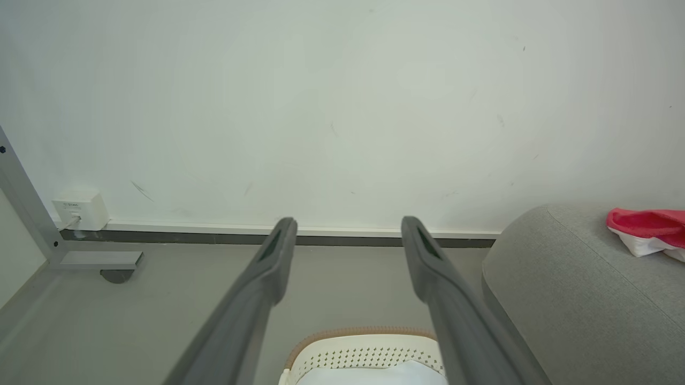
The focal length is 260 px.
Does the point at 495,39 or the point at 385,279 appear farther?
the point at 385,279

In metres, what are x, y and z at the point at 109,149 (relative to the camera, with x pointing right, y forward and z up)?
(-0.542, 0.587, 0.126)

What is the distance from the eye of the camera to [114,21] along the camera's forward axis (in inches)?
18.03

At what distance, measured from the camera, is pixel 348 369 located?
1.607 ft

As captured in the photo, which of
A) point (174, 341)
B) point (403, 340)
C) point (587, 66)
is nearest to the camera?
point (403, 340)

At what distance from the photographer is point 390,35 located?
0.528 metres

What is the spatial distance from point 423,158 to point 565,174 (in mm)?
482

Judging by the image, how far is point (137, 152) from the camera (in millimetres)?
599

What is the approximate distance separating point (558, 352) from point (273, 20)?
806mm

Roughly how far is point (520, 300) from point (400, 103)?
19.83 inches

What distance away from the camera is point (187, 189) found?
2.191ft

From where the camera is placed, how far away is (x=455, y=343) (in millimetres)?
64

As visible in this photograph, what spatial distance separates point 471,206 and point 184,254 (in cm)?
86.4

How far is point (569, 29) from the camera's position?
1.807 ft

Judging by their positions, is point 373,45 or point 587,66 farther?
point 587,66

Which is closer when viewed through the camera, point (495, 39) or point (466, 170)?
point (495, 39)

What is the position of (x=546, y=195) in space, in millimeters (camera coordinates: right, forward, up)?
(655, 823, 26)

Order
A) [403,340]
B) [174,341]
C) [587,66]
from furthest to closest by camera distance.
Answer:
[587,66] > [174,341] > [403,340]

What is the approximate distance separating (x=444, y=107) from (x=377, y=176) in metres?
0.235

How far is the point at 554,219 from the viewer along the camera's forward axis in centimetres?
51.2

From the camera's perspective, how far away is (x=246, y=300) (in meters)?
0.071

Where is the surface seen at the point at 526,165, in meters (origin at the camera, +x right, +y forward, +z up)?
(0.534, 0.746, 0.111)

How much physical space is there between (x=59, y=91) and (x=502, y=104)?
99.4cm
